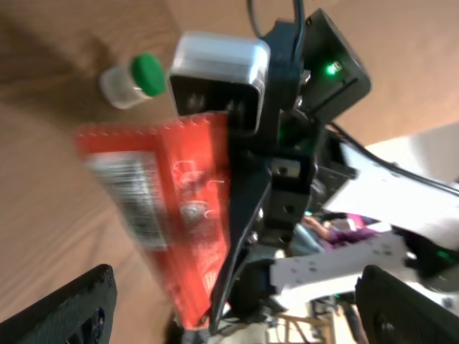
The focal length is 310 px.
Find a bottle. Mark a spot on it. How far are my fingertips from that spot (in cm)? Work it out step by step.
Where the fingertips would meet: at (230, 282), depth ≈ 9.5 cm
Bottle: at (132, 82), depth ≈ 47.3 cm
Forward = object depth - fingertip depth = 47.3 - 9.5 = 37.8 cm
Right of the fingertips ≈ -15.3 cm
Down from the fingertips ≈ -17.1 cm
Distance = √(forward² + right² + down²) = √(37.8² + (-15.3)² + (-17.1)²) = 44.2 cm
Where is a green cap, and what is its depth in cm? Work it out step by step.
Position in the image: (145, 68)
Edges: (138, 55), (158, 94)
Apparent span = √((158 - 138)² + (94 - 55)²) = 44 px
Physical span ≈ 6.4 cm
Depth = focal length · physical span / apparent span = 310 · 6.4 / 44 = 45.1 cm
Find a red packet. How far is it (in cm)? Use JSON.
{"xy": [160, 165], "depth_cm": 7.7}
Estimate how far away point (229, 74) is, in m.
0.126
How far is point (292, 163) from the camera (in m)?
0.181
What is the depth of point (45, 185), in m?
0.355
